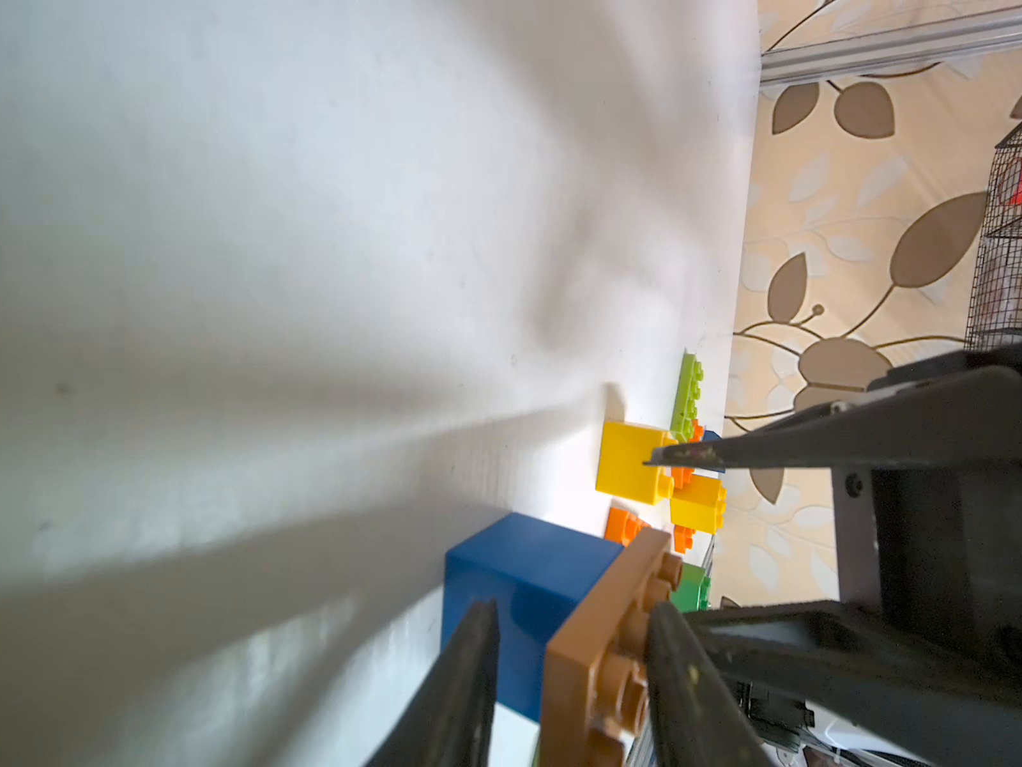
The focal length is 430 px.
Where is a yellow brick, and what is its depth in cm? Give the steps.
Position in the image: (632, 480)
Edges: (632, 499), (642, 426)
Size in the image = √((642 − 632)² + (499 − 426)²) = 74 px
Physical size ≈ 3.2 cm
Depth = focal length × physical size / size in the image = 430 × 3.2 / 74 = 18.6 cm
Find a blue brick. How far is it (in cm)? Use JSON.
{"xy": [529, 563], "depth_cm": 10.9}
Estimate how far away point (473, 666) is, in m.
0.074
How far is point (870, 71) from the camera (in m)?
0.656
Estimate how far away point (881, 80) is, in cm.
65.1
